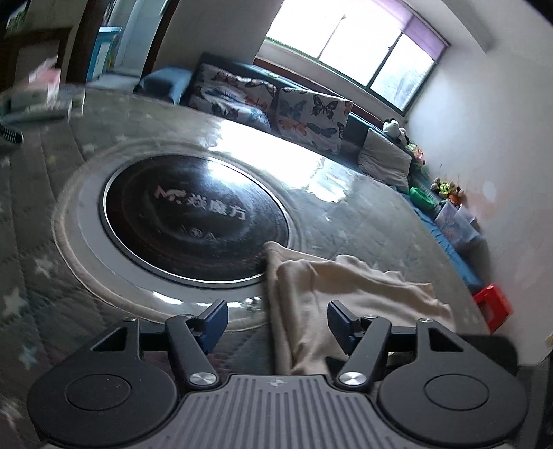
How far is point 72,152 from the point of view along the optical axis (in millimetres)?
231

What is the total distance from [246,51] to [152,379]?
2.200 metres

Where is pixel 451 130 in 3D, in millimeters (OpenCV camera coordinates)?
(1872, -1234, 2108)

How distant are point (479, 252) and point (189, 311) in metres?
2.365

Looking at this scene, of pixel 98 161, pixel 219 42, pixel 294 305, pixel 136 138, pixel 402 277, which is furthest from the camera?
pixel 219 42

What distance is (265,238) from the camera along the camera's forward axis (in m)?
0.292

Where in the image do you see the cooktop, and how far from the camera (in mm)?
[194,218], 263 mm

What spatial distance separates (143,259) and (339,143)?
6.860ft

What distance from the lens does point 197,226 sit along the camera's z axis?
0.257m

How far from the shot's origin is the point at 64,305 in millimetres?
130

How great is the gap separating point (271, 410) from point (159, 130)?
435 mm

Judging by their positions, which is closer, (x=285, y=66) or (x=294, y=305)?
(x=294, y=305)

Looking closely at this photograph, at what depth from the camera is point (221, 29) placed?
1.411 meters

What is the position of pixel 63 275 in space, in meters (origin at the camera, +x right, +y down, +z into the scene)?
(-0.165, 0.024, 0.143)

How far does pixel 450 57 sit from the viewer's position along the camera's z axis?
2000 millimetres

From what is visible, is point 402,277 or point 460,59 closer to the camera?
point 402,277

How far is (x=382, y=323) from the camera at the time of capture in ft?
0.283

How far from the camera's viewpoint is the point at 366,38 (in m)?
2.077
